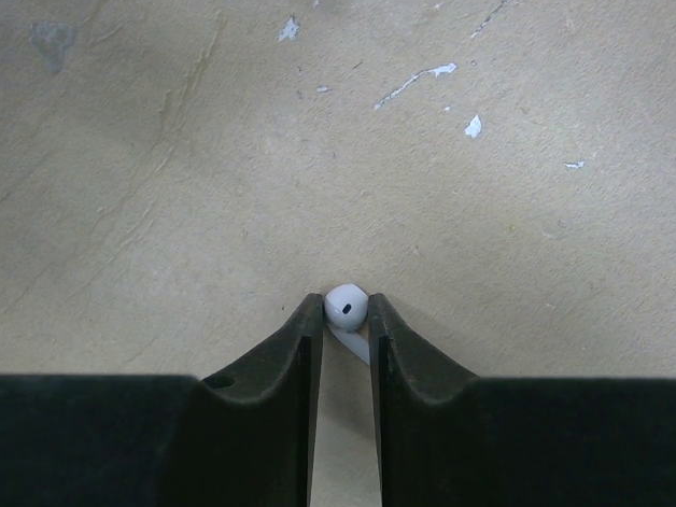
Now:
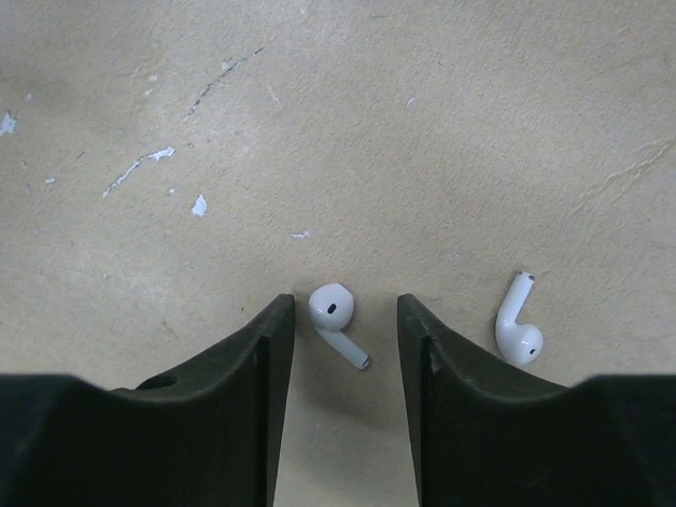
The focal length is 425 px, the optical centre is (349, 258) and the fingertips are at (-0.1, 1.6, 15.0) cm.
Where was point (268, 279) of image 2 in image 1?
[534, 209]
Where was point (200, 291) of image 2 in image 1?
[460, 216]
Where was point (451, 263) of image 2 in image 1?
out of view
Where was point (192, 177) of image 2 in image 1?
[470, 95]
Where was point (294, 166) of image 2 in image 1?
[579, 92]
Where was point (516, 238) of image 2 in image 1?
out of view
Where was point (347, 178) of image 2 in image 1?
[632, 109]
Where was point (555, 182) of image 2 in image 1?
out of view
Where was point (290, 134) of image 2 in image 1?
[579, 58]
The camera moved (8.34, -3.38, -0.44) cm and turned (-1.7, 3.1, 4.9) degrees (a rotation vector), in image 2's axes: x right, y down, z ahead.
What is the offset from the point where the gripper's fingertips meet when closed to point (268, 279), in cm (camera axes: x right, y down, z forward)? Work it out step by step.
In image 1: (534, 209)
Lens distortion: small
With the camera's turn undone = (534, 209) rotated by (1.7, -3.1, -4.9) degrees = (503, 183)
Parallax in x = 503 - 268 = 235 px
Pixels from centre = 503 - 349 = 154 px
Depth = (focal length × move right - pixels from centre × move ahead) / parallax = (425 × 8.34 - 154 × (-0.44)) / 235 = (3544.5 - (-67.76)) / 235 = 3612.26 / 235 = 15.4 cm
Right of the camera = (x - centre x) × depth / focal length = (268 - 349) × 15.4 / 425 = -2.9 cm
Down from the camera = (y - centre y) × depth / focal length = (279 - 258) × 15.4 / 425 = 0.8 cm
From the fingertips = (right, down, depth) - fingertips = (-2.9, 0.8, 15.4) - (-0.1, 1.6, 15.0) = (-2.8, -0.8, 0.4) cm
Between the fingers? maybe
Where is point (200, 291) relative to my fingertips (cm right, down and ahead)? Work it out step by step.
In image 1: (460, 216)
Lens distortion: small
With the camera's turn undone = (460, 216) rotated by (1.7, -3.1, -4.9) degrees = (432, 196)
Parallax in x = 432 - 200 = 232 px
Pixels from centre = 432 - 349 = 83 px
Depth = (focal length × move right - pixels from centre × move ahead) / parallax = (425 × 8.34 - 83 × (-0.44)) / 232 = (3544.5 - (-36.52)) / 232 = 3581.02 / 232 = 15.4 cm
Right of the camera = (x - centre x) × depth / focal length = (200 - 349) × 15.4 / 425 = -5.4 cm
Down from the camera = (y - centre y) × depth / focal length = (291 - 258) × 15.4 / 425 = 1.2 cm
From the fingertips = (right, down, depth) - fingertips = (-5.4, 1.2, 15.4) - (-0.1, 1.6, 15.0) = (-5.3, -0.4, 0.4) cm
Between the fingers? no
